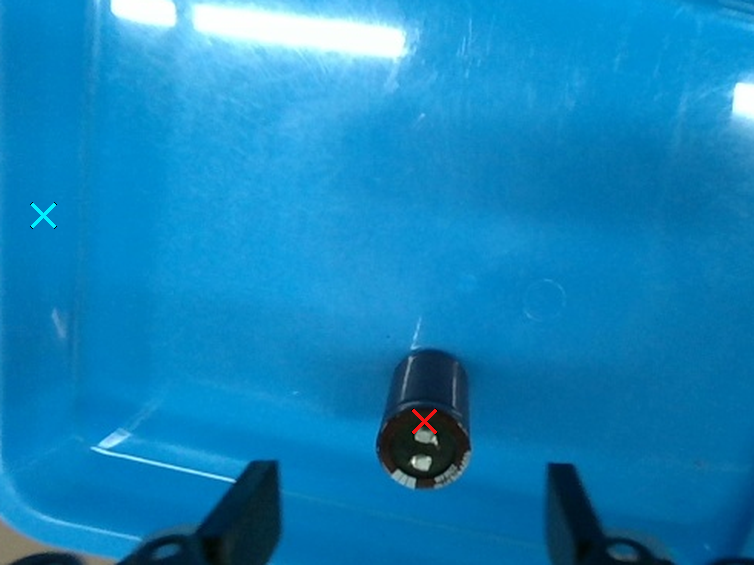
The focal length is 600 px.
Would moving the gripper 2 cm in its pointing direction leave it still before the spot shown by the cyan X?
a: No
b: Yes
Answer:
b
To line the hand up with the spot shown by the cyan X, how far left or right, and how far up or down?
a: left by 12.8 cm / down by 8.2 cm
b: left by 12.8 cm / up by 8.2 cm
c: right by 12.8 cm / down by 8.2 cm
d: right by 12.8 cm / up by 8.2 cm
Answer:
b
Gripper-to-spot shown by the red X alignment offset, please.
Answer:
Right by 0.3 cm / up by 1.6 cm
